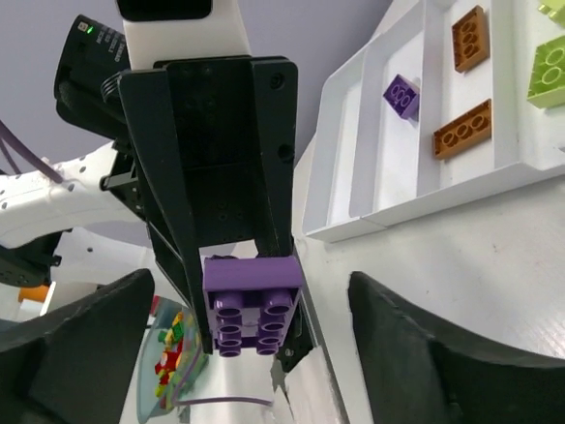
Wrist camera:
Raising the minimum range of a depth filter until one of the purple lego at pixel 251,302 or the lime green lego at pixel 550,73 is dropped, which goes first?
the purple lego
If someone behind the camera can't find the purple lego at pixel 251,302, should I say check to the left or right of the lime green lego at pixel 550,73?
left
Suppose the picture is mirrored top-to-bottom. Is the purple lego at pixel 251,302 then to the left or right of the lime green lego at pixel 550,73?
left
